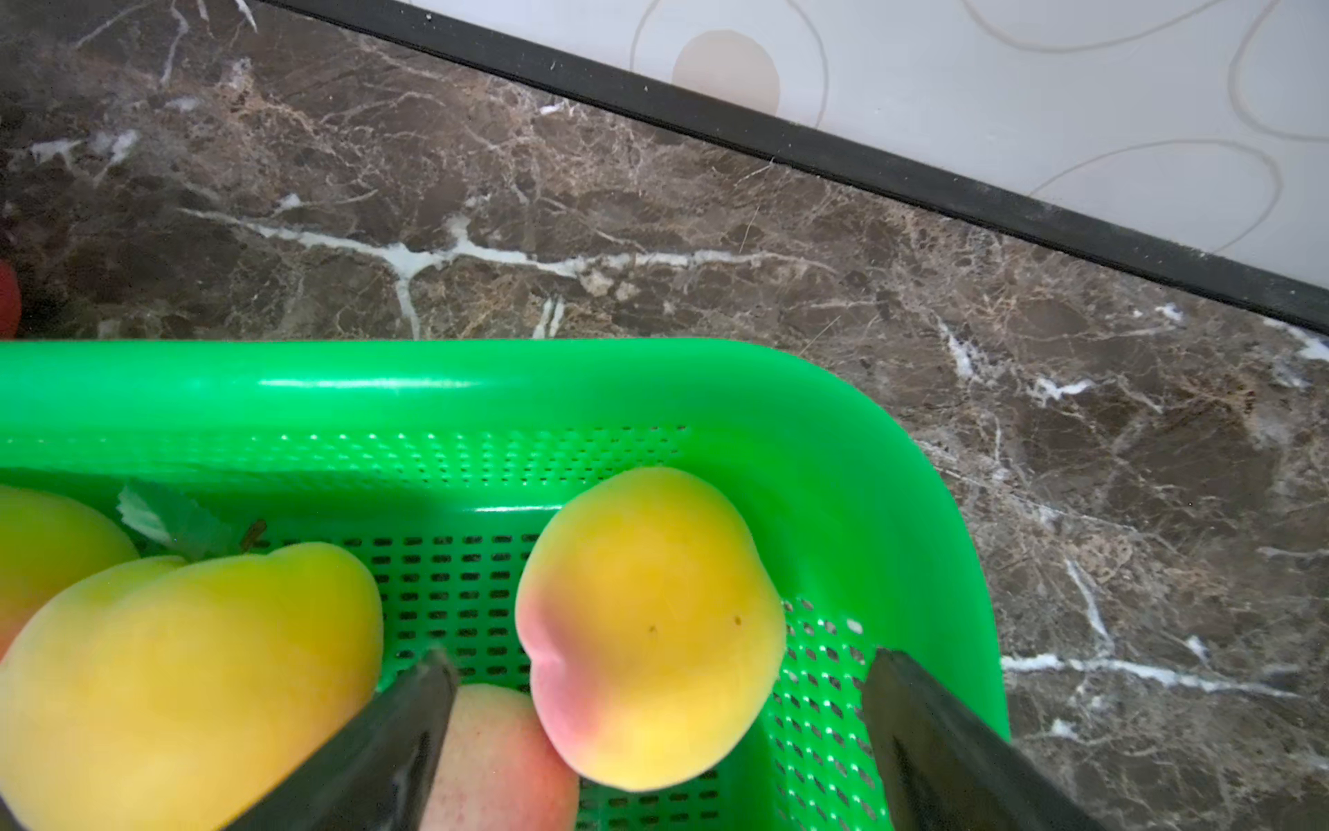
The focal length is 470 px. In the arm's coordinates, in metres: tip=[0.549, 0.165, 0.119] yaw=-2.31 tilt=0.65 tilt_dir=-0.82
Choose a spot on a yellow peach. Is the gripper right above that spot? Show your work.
Yellow peach: pixel (648, 625)
Spot straight below the gripper: (660, 651)
Gap right in the picture ≈ -0.003 m
Gap up in the picture ≈ 0.005 m
Picture right, in the arm's axes = (cos(yaw), sin(yaw)) = (cos(-2.31), sin(-2.31)) = (-0.674, -0.739)
Picture up, in the arm's axes = (-sin(yaw), cos(yaw)) = (0.739, -0.674)
Move = gap right × picture right + gap up × picture up = -0.003 × (-0.674, -0.739) + 0.005 × (0.739, -0.674) = (0.006, -0.001) m
New position = tip + move = (0.549, 0.165) + (0.006, -0.001) = (0.555, 0.164) m
Length of the move = √(0.006² + (-0.001)²) = 0.006 m
Lined up (within 0.02 m)? 0.006 < 0.02, so yes
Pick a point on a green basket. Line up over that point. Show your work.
Green basket: pixel (431, 381)
Spot straight below the gripper: (660, 651)
Gap right in the picture ≈ -0.053 m
Gap up in the picture ≈ 0.057 m
Picture right, in the arm's axes = (cos(yaw), sin(yaw)) = (cos(-2.31), sin(-2.31)) = (-0.674, -0.739)
Picture up, in the arm's axes = (-sin(yaw), cos(yaw)) = (0.739, -0.674)
Move = gap right × picture right + gap up × picture up = -0.053 × (-0.674, -0.739) + 0.057 × (0.739, -0.674) = (0.078, 0.001) m
New position = tip + move = (0.549, 0.165) + (0.078, 0.001) = (0.627, 0.166) m
Length of the move = √(0.078² + 0.001²) = 0.078 m
Lined up before the move (within 0.02 m)? 0.078 ≥ 0.02, so no
